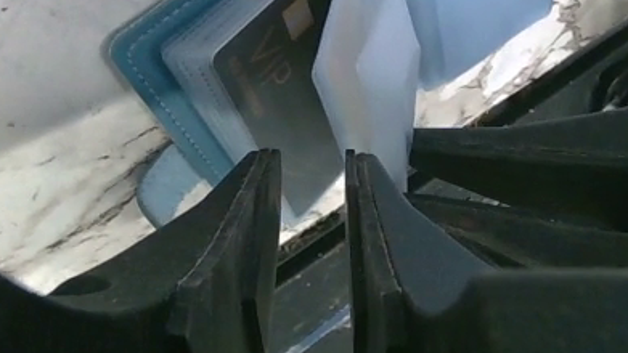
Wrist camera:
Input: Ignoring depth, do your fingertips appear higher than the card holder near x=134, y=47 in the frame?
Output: no
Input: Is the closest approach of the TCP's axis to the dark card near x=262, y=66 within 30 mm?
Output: yes
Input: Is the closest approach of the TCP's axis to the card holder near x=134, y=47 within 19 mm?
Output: no
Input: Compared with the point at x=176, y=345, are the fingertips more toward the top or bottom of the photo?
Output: top
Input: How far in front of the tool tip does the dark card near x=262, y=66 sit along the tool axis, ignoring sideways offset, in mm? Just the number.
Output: 25
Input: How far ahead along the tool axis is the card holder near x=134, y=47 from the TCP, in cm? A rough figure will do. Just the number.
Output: 2
